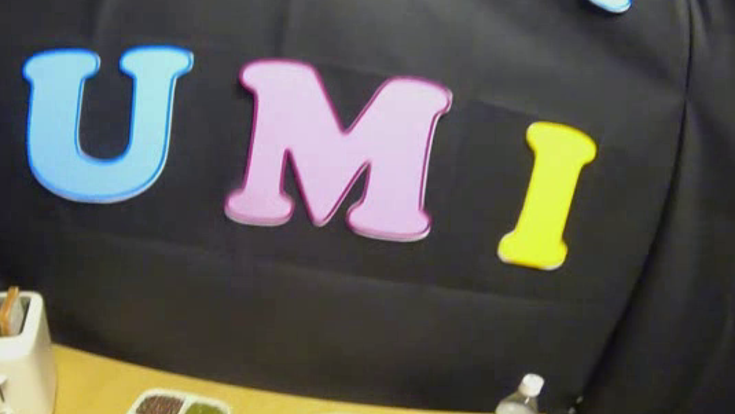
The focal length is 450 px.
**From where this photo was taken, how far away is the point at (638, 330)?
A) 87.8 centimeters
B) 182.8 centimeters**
A

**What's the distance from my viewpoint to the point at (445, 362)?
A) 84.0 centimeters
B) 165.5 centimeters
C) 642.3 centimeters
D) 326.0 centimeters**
A

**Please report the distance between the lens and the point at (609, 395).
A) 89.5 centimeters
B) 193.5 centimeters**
A

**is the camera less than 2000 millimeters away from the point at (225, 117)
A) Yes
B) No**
A

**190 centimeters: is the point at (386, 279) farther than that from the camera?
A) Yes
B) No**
B

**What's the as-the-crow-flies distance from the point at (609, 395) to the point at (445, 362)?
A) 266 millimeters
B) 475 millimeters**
B

